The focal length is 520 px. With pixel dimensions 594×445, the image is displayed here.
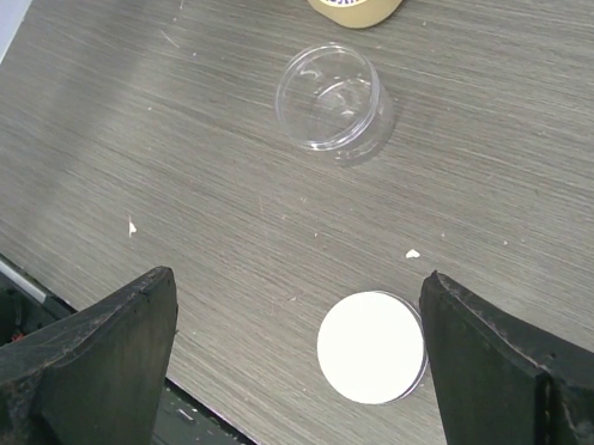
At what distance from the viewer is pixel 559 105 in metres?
0.375

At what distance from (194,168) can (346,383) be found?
0.814ft

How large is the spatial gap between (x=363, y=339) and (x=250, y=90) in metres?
0.256

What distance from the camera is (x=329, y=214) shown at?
0.433m

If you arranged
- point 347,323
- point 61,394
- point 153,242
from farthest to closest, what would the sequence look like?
point 153,242 > point 347,323 > point 61,394

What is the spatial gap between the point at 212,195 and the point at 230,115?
8.0cm

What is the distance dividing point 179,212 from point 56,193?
16.9 cm

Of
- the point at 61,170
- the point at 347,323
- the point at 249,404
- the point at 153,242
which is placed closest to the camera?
the point at 347,323

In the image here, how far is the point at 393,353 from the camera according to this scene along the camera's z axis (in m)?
0.377

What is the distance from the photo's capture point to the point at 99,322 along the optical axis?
0.102 meters

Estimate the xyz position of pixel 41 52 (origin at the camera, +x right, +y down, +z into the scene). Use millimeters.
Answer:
(-313, -209, 636)

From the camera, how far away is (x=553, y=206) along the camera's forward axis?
36.3 cm

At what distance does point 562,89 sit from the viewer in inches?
14.85

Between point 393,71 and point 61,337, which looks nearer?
point 61,337

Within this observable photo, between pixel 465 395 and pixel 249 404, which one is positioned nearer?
pixel 465 395

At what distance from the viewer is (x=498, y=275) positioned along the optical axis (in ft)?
1.209

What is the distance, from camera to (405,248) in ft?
1.315

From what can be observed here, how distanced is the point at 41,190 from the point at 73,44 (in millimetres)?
179

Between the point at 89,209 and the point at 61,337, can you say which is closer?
the point at 61,337

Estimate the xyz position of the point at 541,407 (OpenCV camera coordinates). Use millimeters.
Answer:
(35, 27, 74)

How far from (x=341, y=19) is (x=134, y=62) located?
247 mm

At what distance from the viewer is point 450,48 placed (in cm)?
42.0

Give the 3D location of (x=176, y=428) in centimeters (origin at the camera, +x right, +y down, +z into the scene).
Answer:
(-10.3, 17.8, 44.8)
